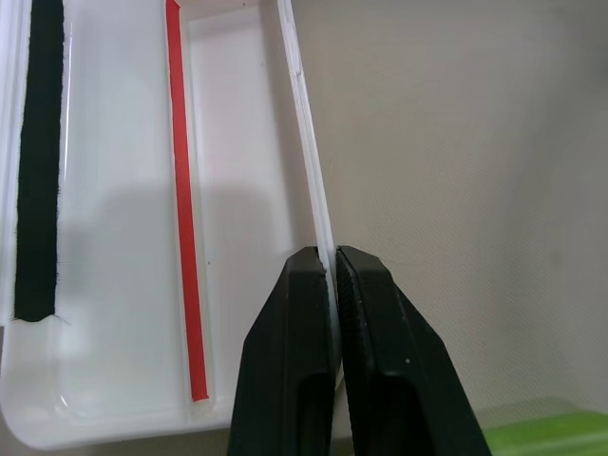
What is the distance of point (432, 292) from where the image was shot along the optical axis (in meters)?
0.101

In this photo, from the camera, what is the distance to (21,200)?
0.110 meters

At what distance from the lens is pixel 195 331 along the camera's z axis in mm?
105

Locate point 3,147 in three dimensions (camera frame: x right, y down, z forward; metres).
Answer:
(-0.090, -0.025, 0.111)

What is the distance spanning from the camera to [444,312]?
0.099 meters

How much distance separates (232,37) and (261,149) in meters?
0.044

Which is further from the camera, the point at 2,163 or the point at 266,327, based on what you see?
the point at 2,163

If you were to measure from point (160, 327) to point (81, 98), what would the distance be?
8.3 centimetres

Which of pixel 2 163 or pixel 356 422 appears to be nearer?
pixel 356 422

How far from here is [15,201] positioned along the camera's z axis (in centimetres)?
10.9

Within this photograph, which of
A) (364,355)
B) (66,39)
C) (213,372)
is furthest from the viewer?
(66,39)

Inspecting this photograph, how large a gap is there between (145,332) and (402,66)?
114 mm

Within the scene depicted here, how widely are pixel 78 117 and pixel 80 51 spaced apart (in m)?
0.025

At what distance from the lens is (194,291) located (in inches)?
4.25

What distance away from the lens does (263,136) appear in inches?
4.69

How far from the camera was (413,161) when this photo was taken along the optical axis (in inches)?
4.40

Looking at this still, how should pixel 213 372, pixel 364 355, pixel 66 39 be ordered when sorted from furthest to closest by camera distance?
pixel 66 39, pixel 213 372, pixel 364 355

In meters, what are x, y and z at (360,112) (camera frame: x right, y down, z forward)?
(0.018, -0.037, 0.118)

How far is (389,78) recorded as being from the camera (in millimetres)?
120

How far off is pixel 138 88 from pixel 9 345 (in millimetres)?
87

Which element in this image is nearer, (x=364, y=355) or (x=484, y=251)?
(x=364, y=355)

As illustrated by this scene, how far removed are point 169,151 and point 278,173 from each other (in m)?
0.037

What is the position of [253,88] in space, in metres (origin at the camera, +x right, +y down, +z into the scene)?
(-0.017, -0.046, 0.123)
